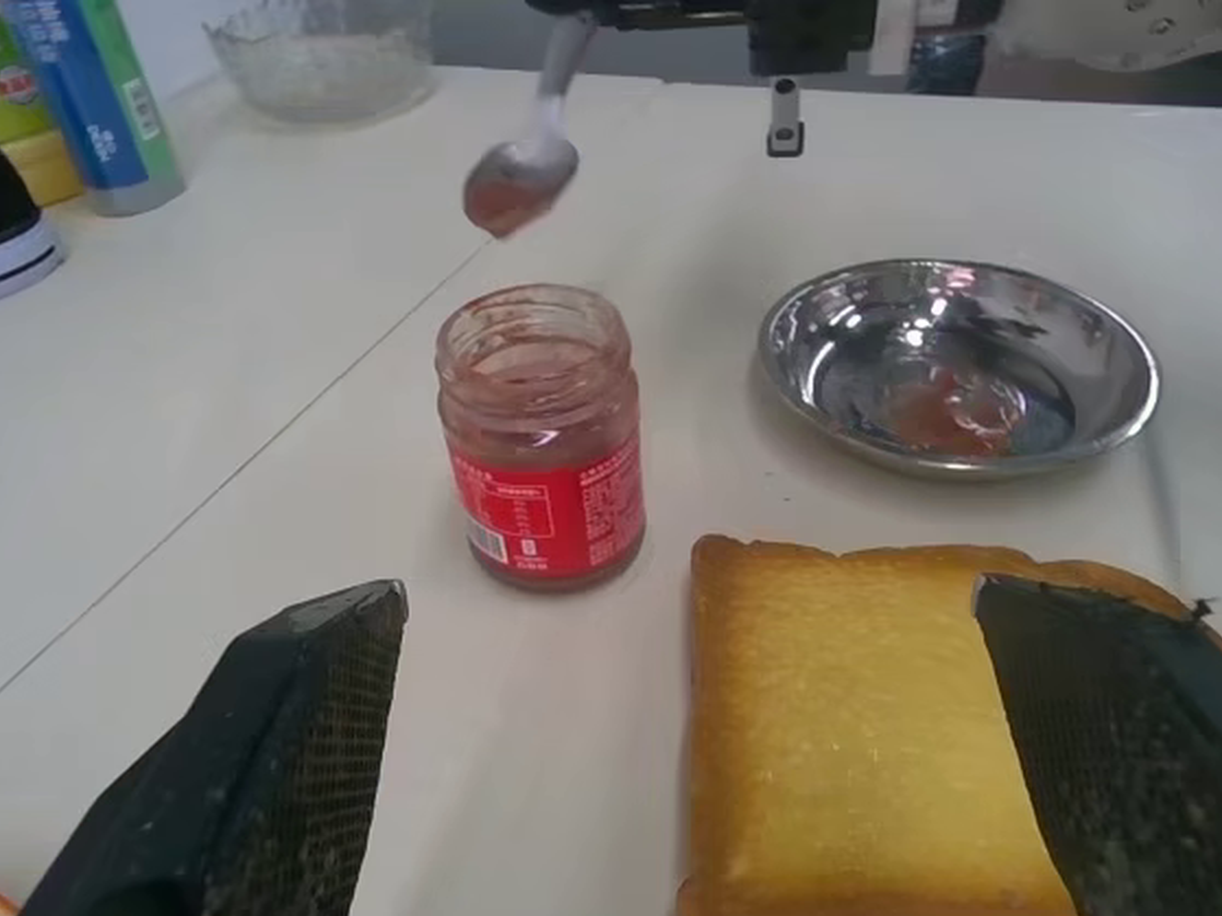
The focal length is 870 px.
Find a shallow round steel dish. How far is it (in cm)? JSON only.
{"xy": [949, 370], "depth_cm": 33.3}
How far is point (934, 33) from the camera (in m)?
0.229
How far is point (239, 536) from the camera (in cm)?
29.9
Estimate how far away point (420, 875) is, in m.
0.206
